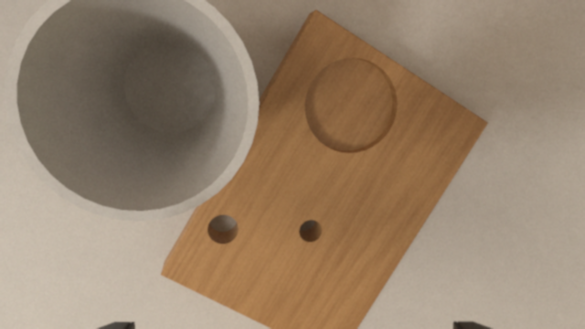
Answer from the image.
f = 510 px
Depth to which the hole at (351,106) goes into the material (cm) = 0.7
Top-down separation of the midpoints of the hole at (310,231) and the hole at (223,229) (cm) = 4.1
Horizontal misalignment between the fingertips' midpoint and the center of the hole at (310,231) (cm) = 2.5
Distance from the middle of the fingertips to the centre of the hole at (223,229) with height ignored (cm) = 1.9
